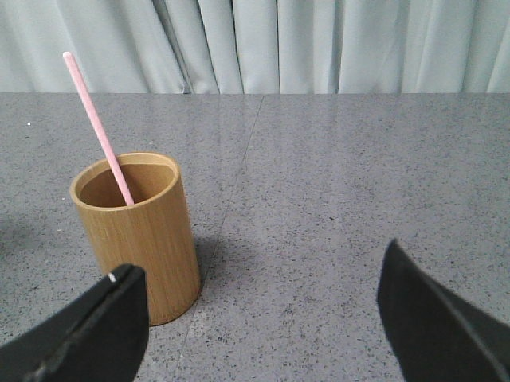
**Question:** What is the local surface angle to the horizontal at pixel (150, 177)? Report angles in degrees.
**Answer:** 83

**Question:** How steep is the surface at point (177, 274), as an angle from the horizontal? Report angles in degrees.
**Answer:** 90

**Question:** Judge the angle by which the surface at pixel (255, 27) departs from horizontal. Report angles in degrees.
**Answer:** 88

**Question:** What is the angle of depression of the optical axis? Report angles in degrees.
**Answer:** 36

